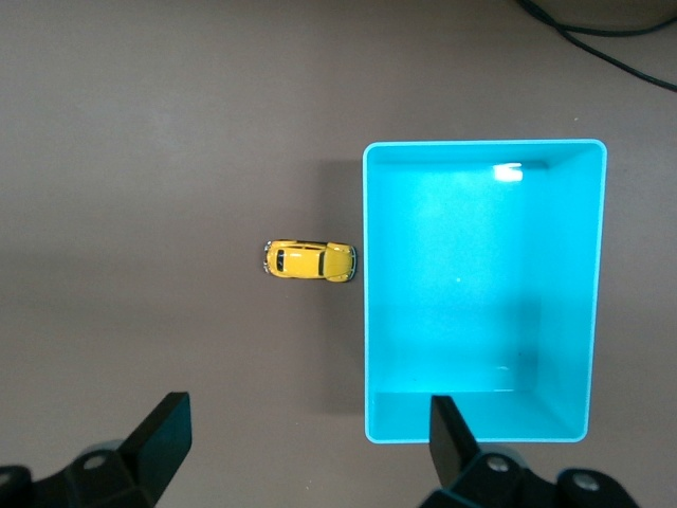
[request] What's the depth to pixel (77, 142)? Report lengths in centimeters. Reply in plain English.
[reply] Close to 51.2 cm.
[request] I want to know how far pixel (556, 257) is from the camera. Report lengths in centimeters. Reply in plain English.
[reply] Its depth is about 47.9 cm.
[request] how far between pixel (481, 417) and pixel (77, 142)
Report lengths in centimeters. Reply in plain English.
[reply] My estimate is 60.0 cm.
